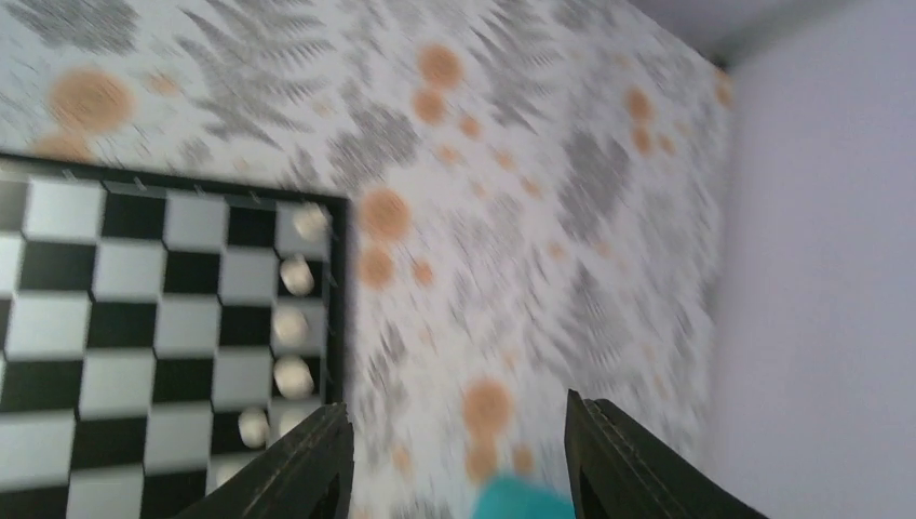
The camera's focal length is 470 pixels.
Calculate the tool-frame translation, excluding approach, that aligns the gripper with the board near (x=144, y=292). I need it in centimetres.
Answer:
left 19.0 cm; down 5.8 cm
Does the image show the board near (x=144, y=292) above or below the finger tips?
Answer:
above
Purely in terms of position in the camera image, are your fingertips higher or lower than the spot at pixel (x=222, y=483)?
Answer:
higher
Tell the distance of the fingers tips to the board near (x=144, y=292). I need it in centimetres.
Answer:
25.3 cm
